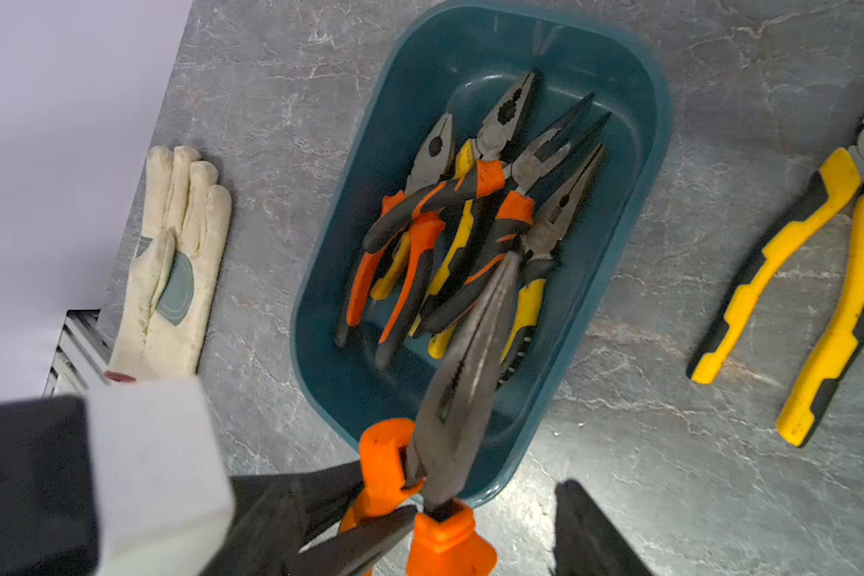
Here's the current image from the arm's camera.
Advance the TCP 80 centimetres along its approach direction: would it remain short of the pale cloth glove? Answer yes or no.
No
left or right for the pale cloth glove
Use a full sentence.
In the photo, the pale cloth glove is found to the left of the gripper.
